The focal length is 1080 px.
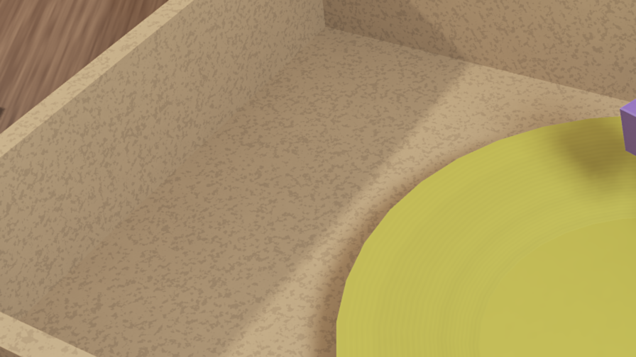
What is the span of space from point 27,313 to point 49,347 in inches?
4.71

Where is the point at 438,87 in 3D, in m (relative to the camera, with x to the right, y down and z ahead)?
(0.059, -0.045, 0.532)

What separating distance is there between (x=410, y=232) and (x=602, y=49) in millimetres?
141

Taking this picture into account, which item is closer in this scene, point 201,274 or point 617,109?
point 201,274

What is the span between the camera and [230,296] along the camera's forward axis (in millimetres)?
437

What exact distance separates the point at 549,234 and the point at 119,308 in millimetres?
177

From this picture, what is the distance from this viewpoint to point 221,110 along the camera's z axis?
0.52 metres

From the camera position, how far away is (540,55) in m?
0.52

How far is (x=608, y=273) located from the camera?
1.378 ft

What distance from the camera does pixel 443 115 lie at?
20.25 inches

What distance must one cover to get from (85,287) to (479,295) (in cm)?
16.3

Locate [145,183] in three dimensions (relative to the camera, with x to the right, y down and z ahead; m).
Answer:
(-0.078, 0.002, 0.486)

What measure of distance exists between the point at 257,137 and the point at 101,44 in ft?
0.45

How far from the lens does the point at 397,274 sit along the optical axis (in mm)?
417

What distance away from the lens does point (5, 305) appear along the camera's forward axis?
429mm

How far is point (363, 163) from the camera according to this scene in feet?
1.62

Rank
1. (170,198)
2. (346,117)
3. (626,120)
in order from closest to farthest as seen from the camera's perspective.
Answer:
(626,120)
(170,198)
(346,117)

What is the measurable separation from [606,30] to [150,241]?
226 mm

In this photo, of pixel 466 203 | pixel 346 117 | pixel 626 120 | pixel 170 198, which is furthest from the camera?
pixel 346 117

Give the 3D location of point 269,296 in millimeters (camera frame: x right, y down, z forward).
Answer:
(-20, 48, 435)

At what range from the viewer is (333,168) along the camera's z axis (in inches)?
19.39

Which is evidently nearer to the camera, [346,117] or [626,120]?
[626,120]
